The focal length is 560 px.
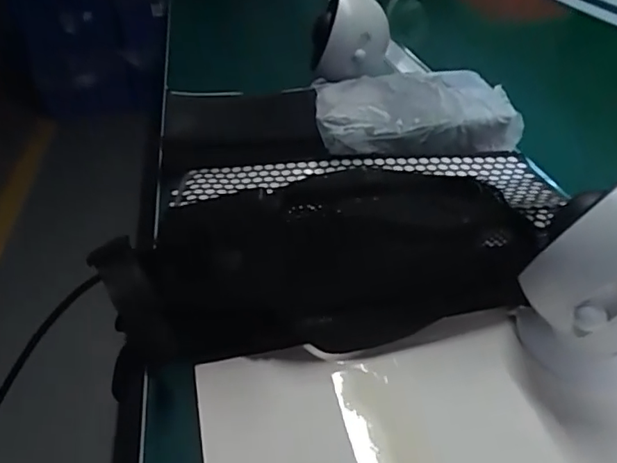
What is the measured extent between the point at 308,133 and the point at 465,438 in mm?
360

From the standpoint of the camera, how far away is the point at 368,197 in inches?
15.69

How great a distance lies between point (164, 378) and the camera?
371 mm

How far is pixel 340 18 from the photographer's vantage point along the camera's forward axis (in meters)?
0.680

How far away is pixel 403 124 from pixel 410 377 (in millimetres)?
286

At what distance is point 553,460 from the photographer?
0.332 meters

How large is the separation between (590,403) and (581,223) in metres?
0.115

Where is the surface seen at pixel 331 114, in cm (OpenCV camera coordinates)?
(2.4, -12.0, 56.7)

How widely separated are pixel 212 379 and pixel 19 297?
6.499 ft

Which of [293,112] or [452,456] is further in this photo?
[293,112]

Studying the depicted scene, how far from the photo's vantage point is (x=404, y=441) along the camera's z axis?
34.5 cm

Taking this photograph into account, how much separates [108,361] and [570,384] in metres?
0.391

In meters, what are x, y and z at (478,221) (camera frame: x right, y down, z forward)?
(0.120, -0.007, 0.396)

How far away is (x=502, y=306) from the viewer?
0.414 m

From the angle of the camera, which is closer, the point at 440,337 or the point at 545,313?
the point at 545,313

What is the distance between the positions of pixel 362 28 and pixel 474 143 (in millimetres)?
204

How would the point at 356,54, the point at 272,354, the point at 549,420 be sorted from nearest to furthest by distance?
1. the point at 549,420
2. the point at 272,354
3. the point at 356,54

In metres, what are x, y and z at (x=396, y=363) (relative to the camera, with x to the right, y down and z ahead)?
(0.059, 0.089, 0.376)

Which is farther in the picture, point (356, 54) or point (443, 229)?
point (356, 54)

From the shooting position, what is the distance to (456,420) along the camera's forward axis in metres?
0.345

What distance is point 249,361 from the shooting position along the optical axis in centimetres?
38.4

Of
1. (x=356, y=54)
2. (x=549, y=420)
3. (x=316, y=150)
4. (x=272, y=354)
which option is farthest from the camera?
(x=356, y=54)

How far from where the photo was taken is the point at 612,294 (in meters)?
0.306
